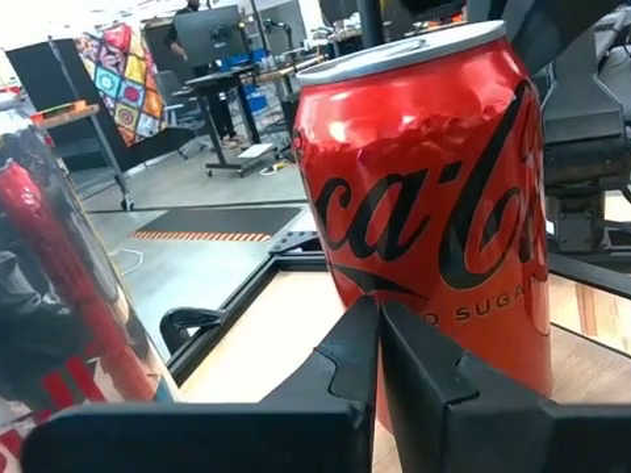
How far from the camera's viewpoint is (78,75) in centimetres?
456.6

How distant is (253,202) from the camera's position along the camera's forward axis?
339.4 cm

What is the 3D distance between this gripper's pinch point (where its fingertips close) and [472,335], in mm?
27

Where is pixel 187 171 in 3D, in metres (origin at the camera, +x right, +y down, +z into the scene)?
(-1.382, -0.705, 4.700)

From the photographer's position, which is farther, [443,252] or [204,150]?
[204,150]

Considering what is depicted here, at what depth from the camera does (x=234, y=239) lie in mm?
2889

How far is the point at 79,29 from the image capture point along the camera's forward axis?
4639mm

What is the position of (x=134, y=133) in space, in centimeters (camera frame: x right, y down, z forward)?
(-209.8, -120.2, 507.2)

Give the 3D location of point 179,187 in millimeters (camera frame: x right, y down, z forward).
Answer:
(-1317, -479, 4221)

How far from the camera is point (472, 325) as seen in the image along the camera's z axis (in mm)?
110

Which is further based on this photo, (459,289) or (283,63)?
(283,63)

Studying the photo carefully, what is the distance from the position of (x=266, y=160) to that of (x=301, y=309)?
3.871 metres

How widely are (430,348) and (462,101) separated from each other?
5.6 centimetres

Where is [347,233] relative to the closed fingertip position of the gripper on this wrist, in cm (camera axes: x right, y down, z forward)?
(-0.8, -2.1, 0.2)

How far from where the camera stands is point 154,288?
8.397 feet

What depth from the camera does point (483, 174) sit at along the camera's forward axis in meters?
0.098

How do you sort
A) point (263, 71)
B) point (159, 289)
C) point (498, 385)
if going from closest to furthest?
1. point (498, 385)
2. point (159, 289)
3. point (263, 71)

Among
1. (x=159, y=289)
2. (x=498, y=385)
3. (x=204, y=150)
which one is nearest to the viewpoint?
(x=498, y=385)

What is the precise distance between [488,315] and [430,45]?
0.229 feet

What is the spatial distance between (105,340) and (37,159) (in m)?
0.039

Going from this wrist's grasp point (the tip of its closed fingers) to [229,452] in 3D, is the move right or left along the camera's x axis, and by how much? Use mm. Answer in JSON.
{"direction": "left", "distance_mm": 23}

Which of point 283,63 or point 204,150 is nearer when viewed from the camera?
point 283,63

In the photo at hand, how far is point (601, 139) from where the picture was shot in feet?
1.167

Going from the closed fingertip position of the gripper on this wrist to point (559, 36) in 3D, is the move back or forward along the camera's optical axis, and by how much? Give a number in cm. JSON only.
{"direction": "forward", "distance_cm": 3.4}

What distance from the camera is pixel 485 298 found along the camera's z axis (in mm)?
108

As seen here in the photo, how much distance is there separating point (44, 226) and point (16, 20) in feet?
18.328

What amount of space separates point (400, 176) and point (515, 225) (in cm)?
3.5
